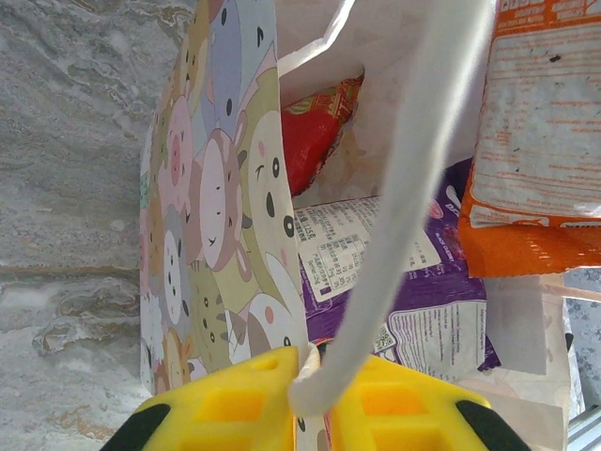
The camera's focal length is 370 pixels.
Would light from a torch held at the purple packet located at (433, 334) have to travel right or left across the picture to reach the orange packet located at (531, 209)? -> right
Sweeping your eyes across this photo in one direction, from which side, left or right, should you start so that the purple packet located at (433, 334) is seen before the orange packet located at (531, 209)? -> left
